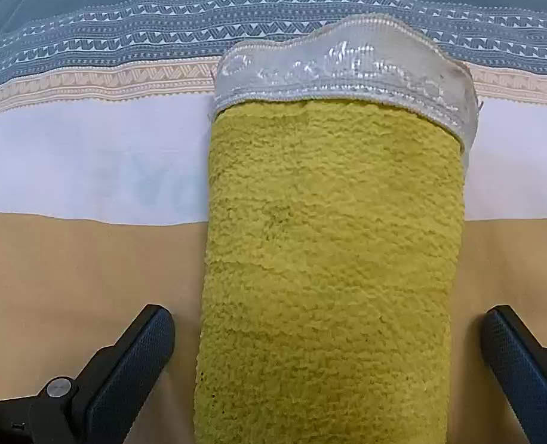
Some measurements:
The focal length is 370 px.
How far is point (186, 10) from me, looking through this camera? It's about 15.3 centimetres away.
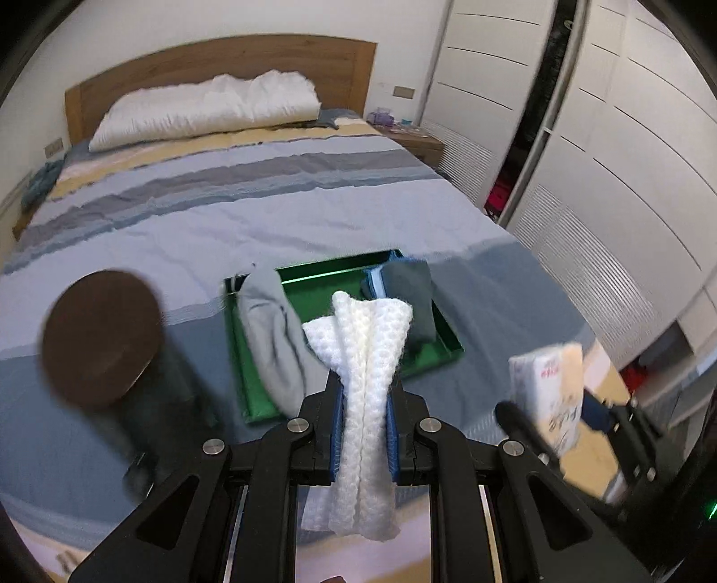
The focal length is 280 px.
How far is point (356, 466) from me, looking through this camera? It's about 8.7 centimetres away.
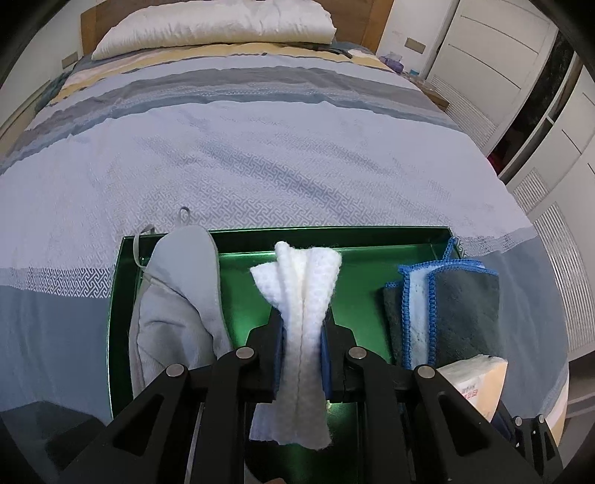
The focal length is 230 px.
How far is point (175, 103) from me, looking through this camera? It's about 31.1 centimetres away.
